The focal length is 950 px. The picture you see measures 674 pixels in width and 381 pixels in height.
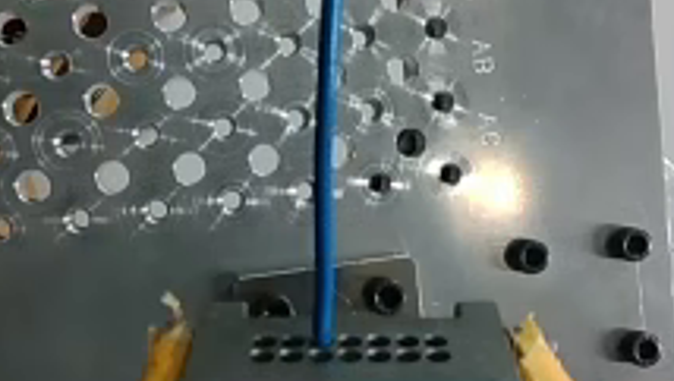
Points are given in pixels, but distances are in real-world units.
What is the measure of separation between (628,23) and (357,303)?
108 millimetres

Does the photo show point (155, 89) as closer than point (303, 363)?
No

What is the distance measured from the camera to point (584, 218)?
0.266m

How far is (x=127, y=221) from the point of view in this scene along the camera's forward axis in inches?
9.75

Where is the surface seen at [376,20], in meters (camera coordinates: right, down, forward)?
(0.011, -0.045, 0.256)

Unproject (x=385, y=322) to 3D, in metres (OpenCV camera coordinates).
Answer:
(0.007, 0.018, 0.128)

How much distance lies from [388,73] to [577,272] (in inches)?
3.04

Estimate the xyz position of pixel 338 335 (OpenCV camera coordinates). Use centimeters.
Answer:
(0.0, 1.9, 12.4)

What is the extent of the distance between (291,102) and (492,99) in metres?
0.056

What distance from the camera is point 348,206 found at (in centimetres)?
25.6

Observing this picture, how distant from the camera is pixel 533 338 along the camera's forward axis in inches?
5.12

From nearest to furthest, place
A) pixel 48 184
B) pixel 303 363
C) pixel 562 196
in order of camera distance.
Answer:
pixel 303 363 < pixel 48 184 < pixel 562 196

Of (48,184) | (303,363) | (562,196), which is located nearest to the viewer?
(303,363)

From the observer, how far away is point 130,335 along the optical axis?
249 mm

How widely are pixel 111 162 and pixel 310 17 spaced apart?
6.4 cm

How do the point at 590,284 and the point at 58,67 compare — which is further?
the point at 590,284

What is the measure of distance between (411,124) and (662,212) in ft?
0.253

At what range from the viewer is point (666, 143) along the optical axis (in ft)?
0.953

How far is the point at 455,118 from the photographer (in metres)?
0.260

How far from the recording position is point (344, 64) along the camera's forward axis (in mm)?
255

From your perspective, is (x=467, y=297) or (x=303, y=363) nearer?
(x=303, y=363)

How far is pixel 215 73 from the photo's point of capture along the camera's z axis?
25.0cm

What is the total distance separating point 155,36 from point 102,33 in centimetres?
1.4
